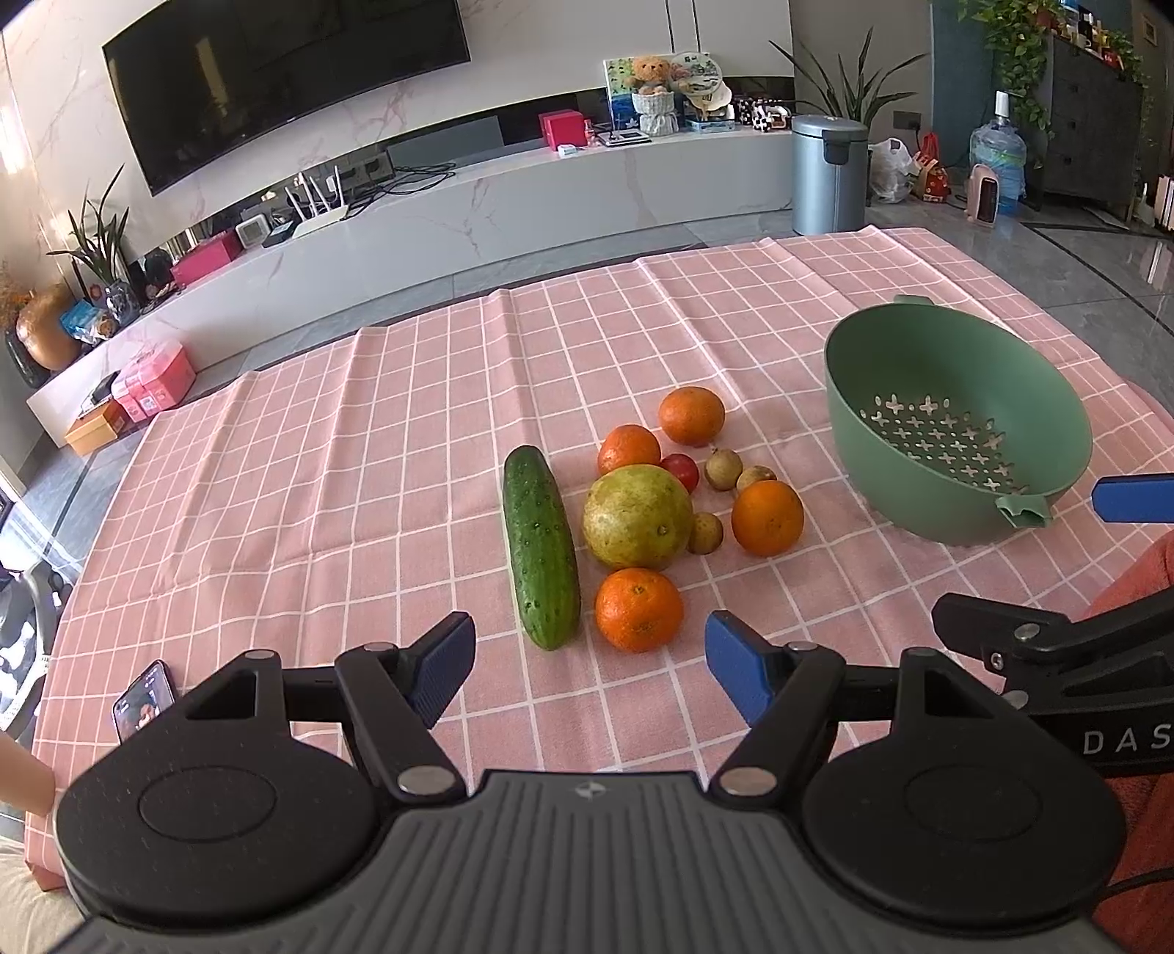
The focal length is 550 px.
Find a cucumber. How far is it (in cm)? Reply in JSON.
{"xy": [544, 564], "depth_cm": 29.8}
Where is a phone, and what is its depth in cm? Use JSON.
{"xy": [152, 690], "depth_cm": 29.1}
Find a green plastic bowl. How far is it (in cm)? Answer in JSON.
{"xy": [960, 432], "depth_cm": 35.6}
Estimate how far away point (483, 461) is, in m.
0.411
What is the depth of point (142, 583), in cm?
37.8
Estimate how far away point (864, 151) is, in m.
1.264
